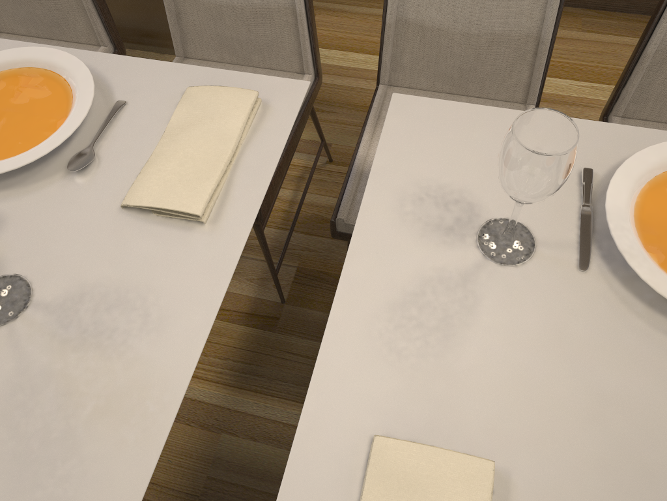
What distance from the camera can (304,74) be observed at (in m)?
1.51

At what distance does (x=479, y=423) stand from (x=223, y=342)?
1018 millimetres

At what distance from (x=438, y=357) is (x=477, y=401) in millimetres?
72

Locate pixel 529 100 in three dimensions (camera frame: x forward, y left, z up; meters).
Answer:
(1.39, -0.47, 0.30)

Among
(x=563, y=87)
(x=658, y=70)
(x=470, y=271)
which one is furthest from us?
(x=563, y=87)

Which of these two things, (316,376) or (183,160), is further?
(183,160)

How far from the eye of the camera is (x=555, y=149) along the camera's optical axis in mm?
710

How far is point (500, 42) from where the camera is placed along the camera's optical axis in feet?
4.25

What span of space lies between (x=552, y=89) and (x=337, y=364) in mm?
1683

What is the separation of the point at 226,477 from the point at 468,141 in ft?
3.25

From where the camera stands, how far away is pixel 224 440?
4.73 ft

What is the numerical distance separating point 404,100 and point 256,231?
0.52 meters

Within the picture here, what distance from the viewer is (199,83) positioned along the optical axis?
1062 millimetres

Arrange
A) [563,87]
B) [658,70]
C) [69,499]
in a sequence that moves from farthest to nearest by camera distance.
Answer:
[563,87]
[658,70]
[69,499]

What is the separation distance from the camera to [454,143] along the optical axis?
95 cm

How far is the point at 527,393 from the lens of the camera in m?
0.71

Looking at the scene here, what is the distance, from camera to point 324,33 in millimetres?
2321

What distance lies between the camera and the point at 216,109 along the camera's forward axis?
990 mm

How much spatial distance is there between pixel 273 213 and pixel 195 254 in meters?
0.98

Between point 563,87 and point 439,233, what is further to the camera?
point 563,87

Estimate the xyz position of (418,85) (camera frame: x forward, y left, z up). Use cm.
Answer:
(145, -21, 35)

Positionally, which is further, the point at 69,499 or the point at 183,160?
the point at 183,160

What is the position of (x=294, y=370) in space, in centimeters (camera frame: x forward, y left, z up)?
(153, 10, -38)
